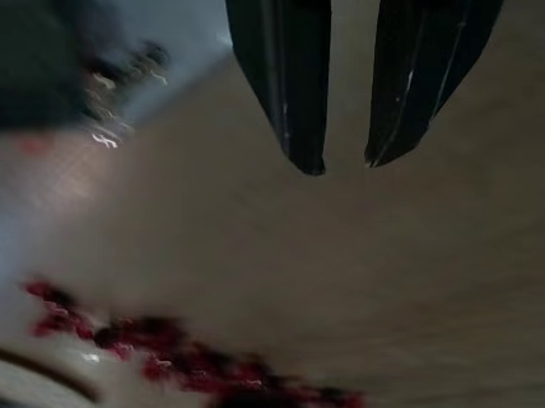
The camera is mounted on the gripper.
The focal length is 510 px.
Checking the spot at pixel x=445, y=395 against the spot at pixel x=269, y=235, the farther from the camera turns out to be the spot at pixel x=445, y=395.
Checking the spot at pixel x=120, y=43 against the spot at pixel x=98, y=115, the farther from the camera turns out to be the spot at pixel x=98, y=115.
Between the spot at pixel x=259, y=301 and the spot at pixel x=102, y=41, the one closer to the camera is the spot at pixel x=102, y=41.
From the spot at pixel x=269, y=235 to the spot at pixel x=159, y=383 it is 28 centimeters.
A string stretched from the spot at pixel x=445, y=395 to the spot at pixel x=102, y=41 would measure 30 centimeters.
